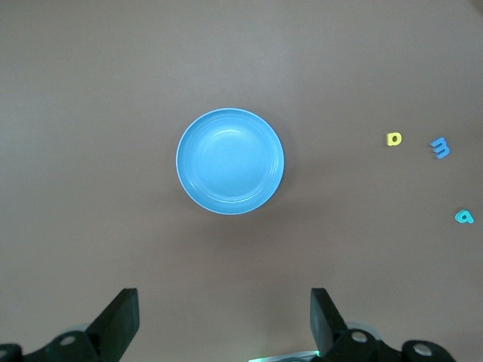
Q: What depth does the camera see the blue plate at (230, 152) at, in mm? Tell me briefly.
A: The blue plate at (230, 152) lies at roughly 546 millimetres from the camera.
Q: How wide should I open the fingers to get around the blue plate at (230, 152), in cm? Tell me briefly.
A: The blue plate at (230, 152) has a width of 19.4 centimetres.
